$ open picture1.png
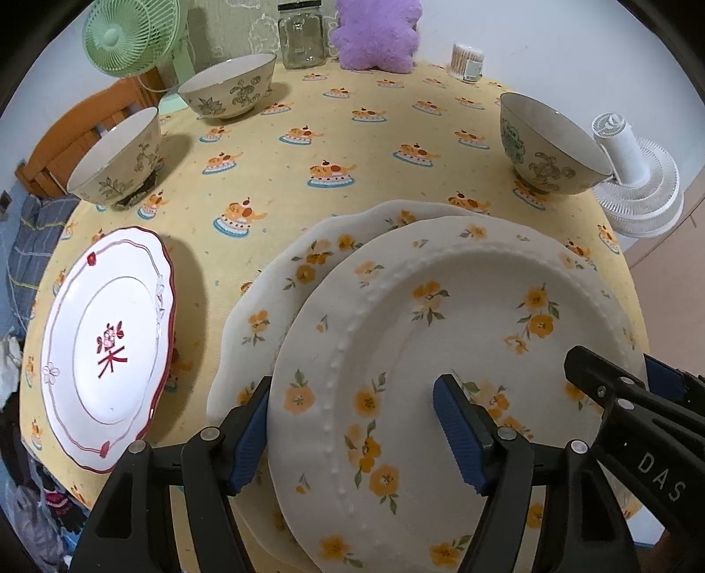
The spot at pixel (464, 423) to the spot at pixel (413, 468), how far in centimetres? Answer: They're about 4.5 cm apart.
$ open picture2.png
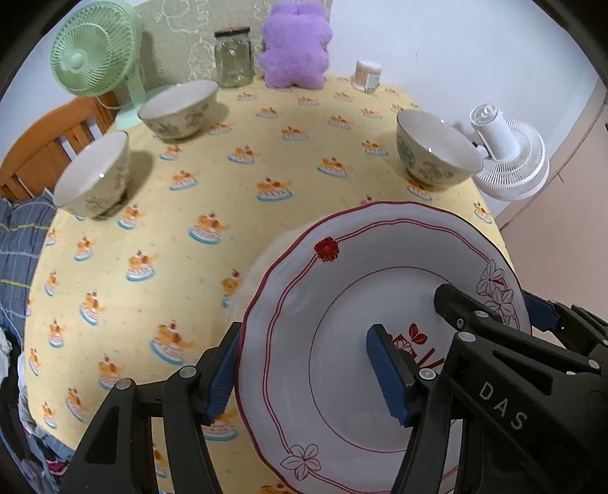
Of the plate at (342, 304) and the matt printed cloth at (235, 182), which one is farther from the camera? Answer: The more distant is the matt printed cloth.
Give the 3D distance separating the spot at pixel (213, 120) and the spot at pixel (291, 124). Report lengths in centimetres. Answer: ~12.9 cm
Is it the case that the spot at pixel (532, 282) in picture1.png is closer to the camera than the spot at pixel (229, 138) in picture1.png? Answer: yes
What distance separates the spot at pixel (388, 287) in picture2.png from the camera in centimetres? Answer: 13.0 cm or so.
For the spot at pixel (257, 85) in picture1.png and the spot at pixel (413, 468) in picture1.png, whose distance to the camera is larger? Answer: The spot at pixel (257, 85) in picture1.png, I'd say.
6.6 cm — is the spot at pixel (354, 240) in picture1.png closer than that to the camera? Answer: no
